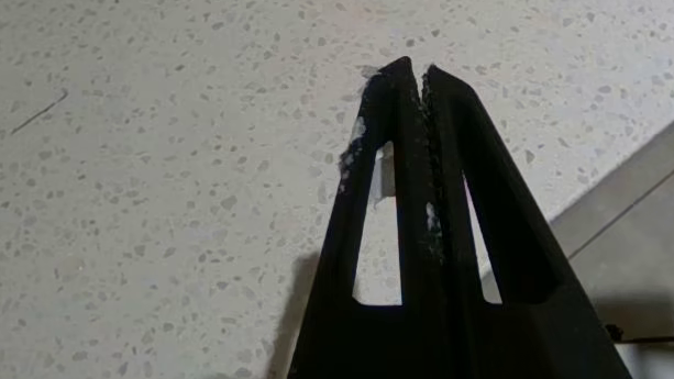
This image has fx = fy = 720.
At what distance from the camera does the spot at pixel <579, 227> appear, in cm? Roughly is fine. 114 cm.
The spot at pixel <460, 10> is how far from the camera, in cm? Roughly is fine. 29 cm.
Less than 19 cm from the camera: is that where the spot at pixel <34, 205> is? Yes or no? No.
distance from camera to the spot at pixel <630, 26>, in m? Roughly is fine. 0.29 m.
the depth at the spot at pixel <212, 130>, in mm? 278 mm.
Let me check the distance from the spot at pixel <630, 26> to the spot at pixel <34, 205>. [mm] 247 mm.
